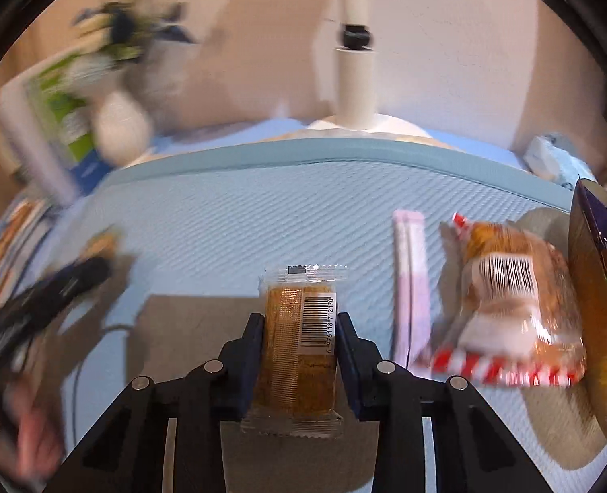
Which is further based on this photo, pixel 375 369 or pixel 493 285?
pixel 493 285

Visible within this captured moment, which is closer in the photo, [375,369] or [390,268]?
[375,369]

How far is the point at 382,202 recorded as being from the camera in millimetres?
188

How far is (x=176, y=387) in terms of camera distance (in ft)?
0.21

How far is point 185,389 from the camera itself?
60mm

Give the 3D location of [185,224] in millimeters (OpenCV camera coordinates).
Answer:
(-104, -20, 201)

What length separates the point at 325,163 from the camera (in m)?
0.22

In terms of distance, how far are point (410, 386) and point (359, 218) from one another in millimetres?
136

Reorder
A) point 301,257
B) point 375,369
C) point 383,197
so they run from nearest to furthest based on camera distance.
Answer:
point 375,369
point 301,257
point 383,197

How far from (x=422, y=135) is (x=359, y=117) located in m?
0.08

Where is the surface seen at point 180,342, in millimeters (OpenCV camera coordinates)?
(-79, 61, 136)

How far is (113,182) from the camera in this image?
0.899ft

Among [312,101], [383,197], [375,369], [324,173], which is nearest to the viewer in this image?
[375,369]

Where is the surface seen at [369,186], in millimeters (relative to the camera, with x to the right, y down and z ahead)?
(55, -50, 197)

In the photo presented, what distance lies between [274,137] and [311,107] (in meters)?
0.11

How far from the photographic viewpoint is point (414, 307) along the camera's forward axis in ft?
0.45

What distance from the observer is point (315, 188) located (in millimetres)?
205

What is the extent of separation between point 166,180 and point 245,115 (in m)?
0.18

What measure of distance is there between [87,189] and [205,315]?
0.37 metres

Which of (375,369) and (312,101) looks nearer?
(375,369)

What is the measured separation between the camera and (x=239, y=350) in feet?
0.27

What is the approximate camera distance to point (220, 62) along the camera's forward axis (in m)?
0.28

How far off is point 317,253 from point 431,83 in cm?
29.4
